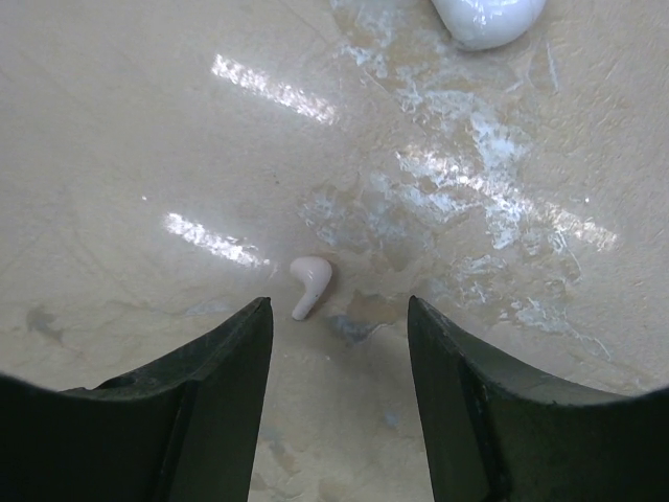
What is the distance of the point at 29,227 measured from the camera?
20.7 cm

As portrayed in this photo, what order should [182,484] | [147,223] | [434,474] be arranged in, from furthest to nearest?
1. [147,223]
2. [434,474]
3. [182,484]

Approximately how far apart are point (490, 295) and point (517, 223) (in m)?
0.03

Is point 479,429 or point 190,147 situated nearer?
point 479,429

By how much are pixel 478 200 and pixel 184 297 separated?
5.68 inches

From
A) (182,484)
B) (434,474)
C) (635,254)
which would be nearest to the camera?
(182,484)

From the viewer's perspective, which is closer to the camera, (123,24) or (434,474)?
(434,474)

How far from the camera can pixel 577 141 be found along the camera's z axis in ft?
0.55

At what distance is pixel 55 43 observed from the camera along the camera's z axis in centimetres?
19.3

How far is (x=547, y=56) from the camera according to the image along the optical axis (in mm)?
166

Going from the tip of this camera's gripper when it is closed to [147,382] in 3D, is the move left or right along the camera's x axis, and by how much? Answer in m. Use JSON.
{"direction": "left", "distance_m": 0.033}

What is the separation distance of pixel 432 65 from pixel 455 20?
21 mm

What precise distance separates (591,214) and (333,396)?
0.458 ft

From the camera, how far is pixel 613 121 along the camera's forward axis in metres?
0.17

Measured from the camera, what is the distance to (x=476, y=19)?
149 mm

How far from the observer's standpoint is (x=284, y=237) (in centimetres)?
19.0

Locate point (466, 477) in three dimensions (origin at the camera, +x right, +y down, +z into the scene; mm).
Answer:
(24, 42, 78)

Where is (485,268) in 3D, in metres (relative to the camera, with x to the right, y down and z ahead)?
(0.062, 0.005, 0.179)

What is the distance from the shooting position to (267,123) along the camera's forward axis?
184 mm

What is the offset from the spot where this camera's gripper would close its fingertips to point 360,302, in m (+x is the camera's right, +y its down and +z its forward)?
(0.009, 0.003, 0.039)

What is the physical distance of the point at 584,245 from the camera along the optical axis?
0.566 ft

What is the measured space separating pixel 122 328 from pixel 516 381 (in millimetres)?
196

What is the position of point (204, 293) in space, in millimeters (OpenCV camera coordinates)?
(-67, 17, 198)

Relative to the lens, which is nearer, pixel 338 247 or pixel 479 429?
pixel 479 429

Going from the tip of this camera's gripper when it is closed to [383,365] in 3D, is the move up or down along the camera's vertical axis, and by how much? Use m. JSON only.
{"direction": "down", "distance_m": 0.032}

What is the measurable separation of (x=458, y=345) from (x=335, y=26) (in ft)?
0.48

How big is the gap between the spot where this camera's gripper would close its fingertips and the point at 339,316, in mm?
42
